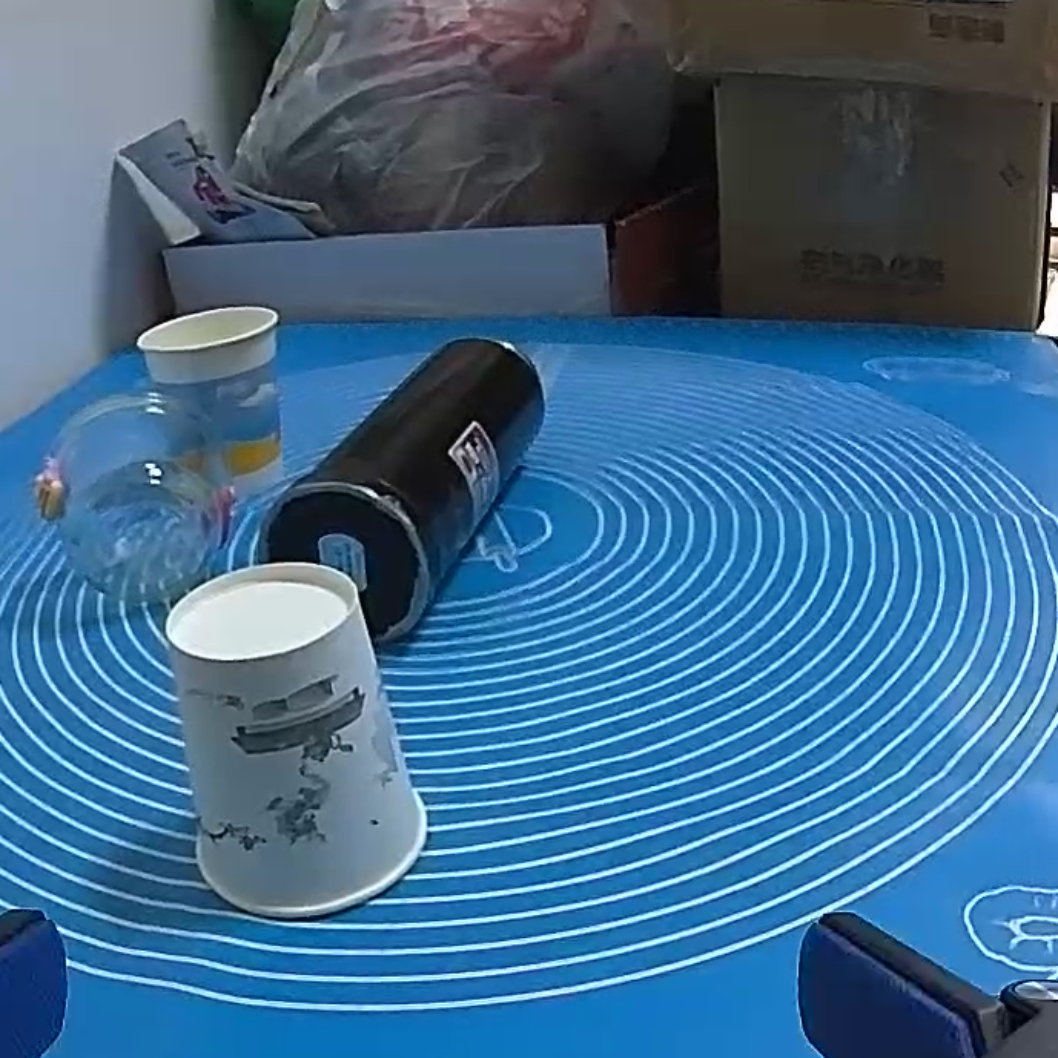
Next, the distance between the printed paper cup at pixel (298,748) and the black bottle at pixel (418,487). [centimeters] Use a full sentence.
distance from the printed paper cup to the black bottle is roughly 14.7 centimeters
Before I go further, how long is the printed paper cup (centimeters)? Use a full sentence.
Along its longest axis, the printed paper cup measures 9.1 centimeters.
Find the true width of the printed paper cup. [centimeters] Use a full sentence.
A gripper closing on the printed paper cup needs an opening of about 5.3 centimeters.
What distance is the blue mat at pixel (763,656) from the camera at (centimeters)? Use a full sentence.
The estimated depth of the blue mat from the camera is 37.5 centimeters.
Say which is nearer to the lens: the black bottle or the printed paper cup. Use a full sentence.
Of the two, the black bottle and the printed paper cup, the one nearest the camera is the printed paper cup.
